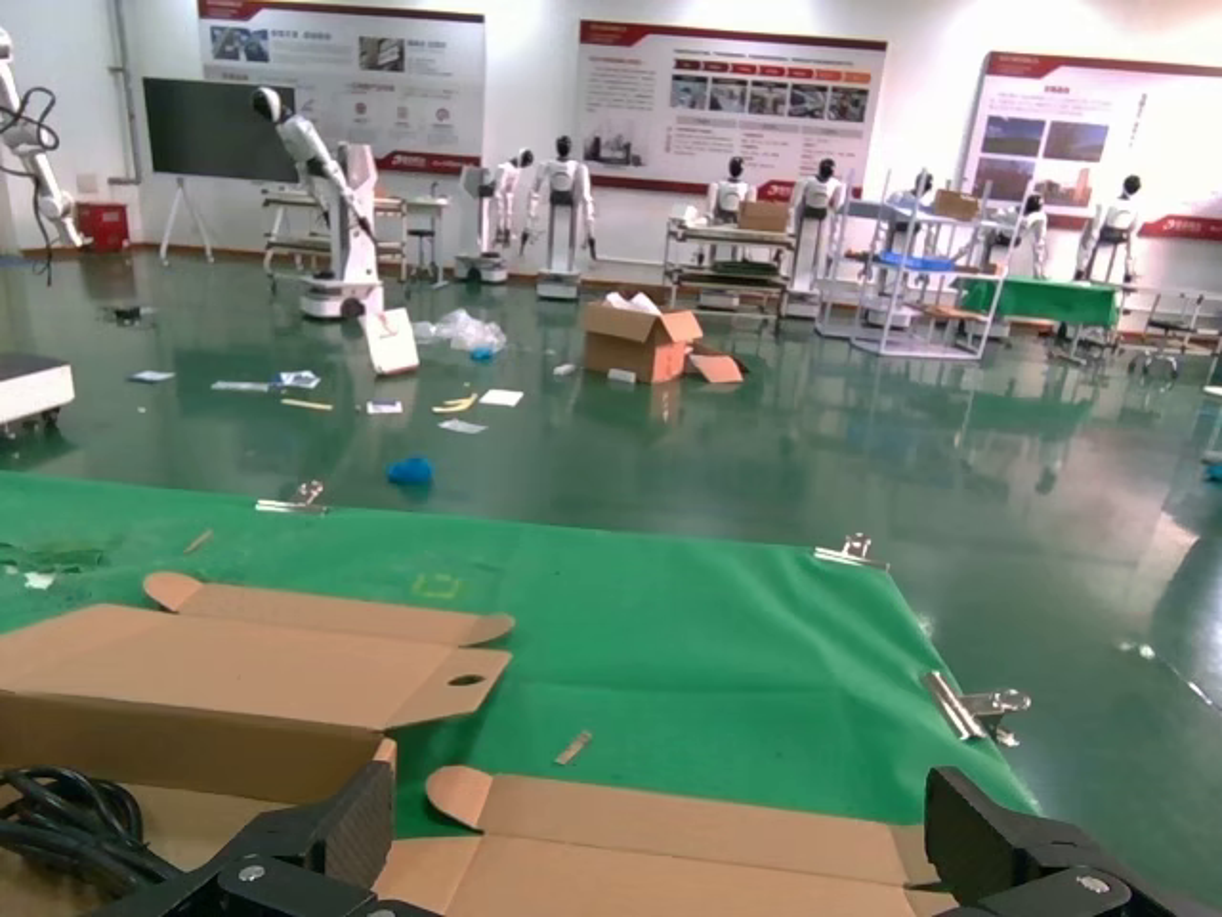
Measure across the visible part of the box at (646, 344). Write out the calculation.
Physical size ≈ 60.1 cm
Edge pixels: (586, 338), (687, 349)
Size in pixels = sqrt((687 - 586)^2 + (349 - 338)^2) = 102 px
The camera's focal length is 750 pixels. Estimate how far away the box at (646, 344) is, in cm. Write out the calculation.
Distance = focal length * physical size / size in pixels = 750 * 60.1 / 102 = 441.9 cm
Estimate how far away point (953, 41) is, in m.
5.792
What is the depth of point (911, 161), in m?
6.108
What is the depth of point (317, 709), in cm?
43.3
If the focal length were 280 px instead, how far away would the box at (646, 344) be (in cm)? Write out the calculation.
Distance = focal length * physical size / size in pixels = 280 * 60.1 / 102 = 165.0 cm
